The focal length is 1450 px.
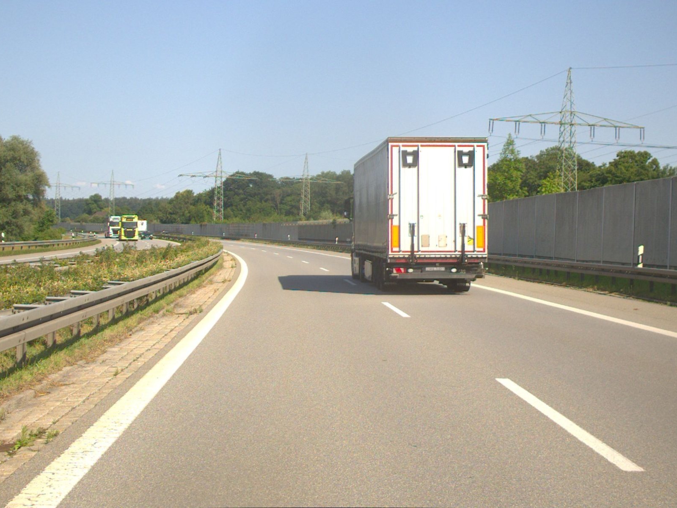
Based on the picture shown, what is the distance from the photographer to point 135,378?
15.6 meters

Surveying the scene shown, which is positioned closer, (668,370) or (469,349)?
(668,370)

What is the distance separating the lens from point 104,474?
30.7 feet

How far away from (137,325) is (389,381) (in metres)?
8.03

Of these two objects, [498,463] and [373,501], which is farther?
[498,463]

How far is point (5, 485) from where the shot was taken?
29.4ft

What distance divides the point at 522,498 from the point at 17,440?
440 cm

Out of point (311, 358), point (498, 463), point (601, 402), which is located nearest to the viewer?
point (498, 463)

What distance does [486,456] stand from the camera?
33.5 feet

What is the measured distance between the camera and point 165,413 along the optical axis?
41.0 ft

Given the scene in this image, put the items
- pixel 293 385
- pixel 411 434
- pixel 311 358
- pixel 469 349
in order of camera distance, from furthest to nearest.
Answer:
pixel 469 349 > pixel 311 358 > pixel 293 385 > pixel 411 434

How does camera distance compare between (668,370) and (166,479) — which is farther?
(668,370)

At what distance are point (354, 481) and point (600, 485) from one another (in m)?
1.54

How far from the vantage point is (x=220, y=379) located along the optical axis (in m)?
15.5

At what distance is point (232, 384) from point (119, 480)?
233 inches

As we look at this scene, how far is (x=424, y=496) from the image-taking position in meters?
8.71

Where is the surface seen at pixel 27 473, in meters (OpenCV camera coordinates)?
(-2.02, 1.41, 9.39)

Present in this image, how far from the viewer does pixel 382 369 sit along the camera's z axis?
1672 centimetres

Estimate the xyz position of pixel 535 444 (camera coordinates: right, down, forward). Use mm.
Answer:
(1491, 1428, 10987)

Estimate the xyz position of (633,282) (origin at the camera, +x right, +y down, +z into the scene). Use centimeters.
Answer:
(831, 81, 4097)

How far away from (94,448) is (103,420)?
5.47 ft

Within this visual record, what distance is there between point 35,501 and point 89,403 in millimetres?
5112

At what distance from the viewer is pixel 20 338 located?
42.1ft
